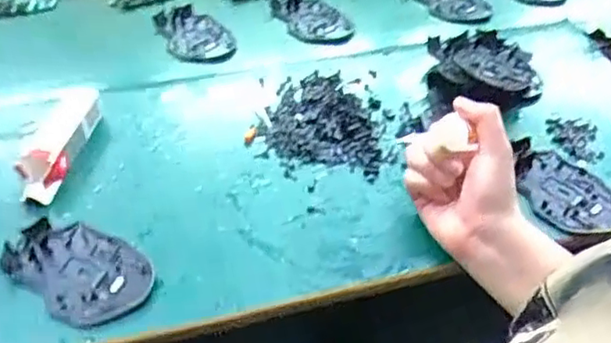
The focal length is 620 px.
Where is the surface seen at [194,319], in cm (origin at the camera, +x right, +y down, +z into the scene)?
(-8.0, 10.8, 44.6)

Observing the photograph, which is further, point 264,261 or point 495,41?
point 495,41

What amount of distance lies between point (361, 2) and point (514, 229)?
1.412 feet

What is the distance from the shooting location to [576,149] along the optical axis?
0.57 meters

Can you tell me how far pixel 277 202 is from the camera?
20.65 inches

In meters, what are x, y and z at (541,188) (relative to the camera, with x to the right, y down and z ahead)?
(0.203, 0.015, 0.531)

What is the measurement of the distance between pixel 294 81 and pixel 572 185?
0.28 metres

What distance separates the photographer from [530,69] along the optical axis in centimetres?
64.1

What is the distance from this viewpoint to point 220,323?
44.2 cm

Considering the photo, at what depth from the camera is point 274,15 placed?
2.486 ft

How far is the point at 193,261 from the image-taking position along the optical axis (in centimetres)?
48.4

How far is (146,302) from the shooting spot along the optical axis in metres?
0.45

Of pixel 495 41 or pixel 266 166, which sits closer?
pixel 266 166

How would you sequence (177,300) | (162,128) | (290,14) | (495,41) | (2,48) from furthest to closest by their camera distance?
(2,48), (290,14), (495,41), (162,128), (177,300)

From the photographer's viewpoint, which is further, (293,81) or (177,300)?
(293,81)

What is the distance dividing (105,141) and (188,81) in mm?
116

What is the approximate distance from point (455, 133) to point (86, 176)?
12.43 inches

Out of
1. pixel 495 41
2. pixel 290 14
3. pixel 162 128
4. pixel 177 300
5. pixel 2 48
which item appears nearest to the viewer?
pixel 177 300

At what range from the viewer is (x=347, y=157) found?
0.56 m

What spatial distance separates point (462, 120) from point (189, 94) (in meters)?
0.29

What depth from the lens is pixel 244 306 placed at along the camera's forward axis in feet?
1.46

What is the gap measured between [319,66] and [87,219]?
0.943ft

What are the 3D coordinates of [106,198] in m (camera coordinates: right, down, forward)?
(-0.173, 0.024, 0.533)
